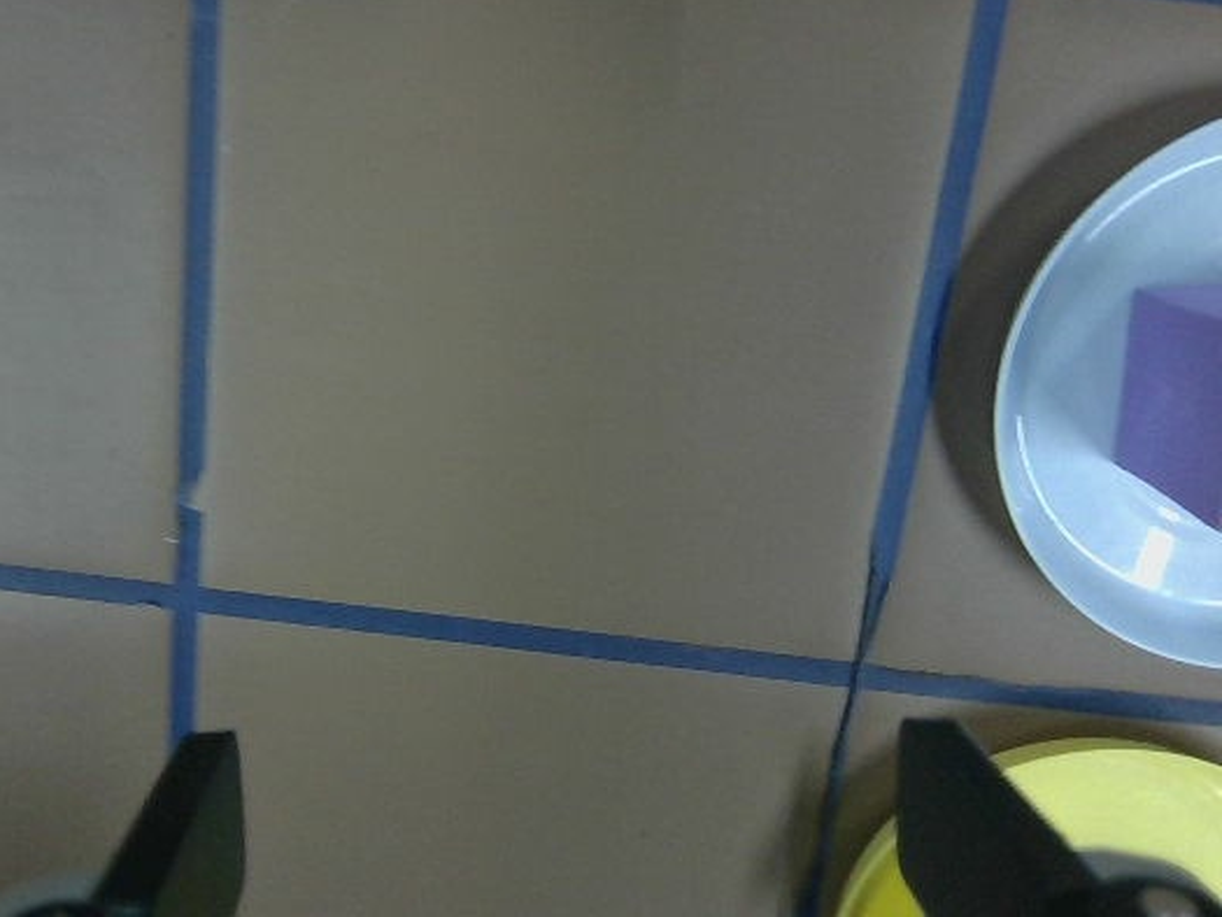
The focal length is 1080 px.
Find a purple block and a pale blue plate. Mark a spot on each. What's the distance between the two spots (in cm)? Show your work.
Purple block: at (1171, 364), depth ≈ 35.1 cm
Pale blue plate: at (1120, 550), depth ≈ 38.1 cm
Gap across the image ≈ 6.6 cm
Depth gap = 38.1 - 35.1 = 3.0 cm
Total distance = √(gap across the image² + depth gap²) = √(6.6² + 3.0²) = 7.2 cm
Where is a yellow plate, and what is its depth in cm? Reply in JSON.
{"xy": [1116, 794], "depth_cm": 40.2}
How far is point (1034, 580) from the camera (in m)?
0.390
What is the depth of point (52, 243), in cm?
37.2
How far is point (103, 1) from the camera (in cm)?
35.1
